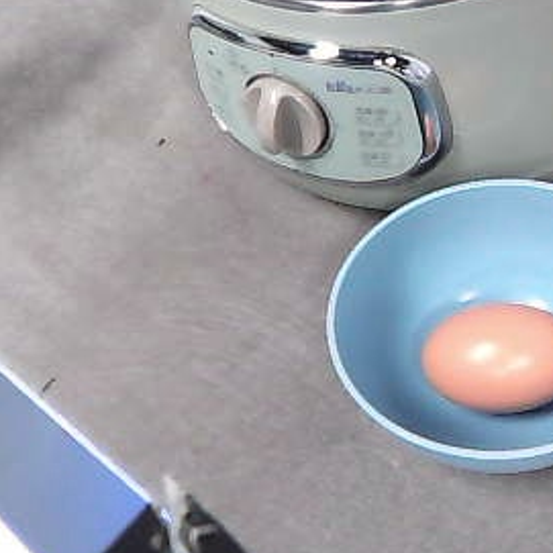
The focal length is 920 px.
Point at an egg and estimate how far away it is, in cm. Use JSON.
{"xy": [496, 358], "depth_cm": 34.9}
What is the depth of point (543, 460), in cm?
31.4
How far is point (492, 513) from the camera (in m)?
0.36
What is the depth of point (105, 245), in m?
0.49
